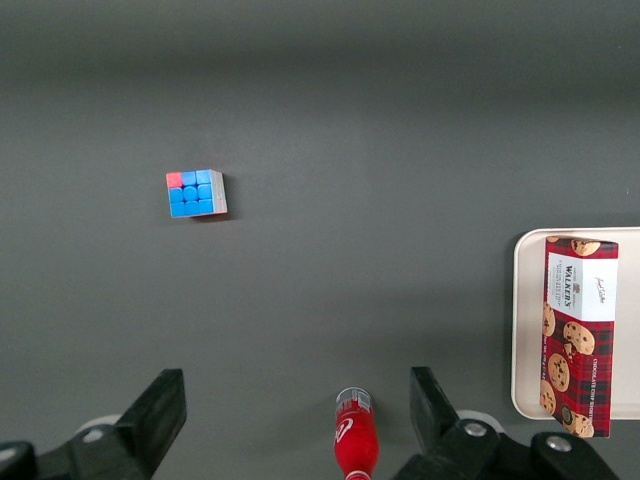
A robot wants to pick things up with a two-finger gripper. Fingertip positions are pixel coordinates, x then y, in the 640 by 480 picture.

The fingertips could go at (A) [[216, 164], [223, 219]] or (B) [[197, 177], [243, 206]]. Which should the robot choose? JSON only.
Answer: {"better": "A", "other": "finger_hits_object"}

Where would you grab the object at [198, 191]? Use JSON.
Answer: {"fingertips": [[195, 167], [202, 221]]}

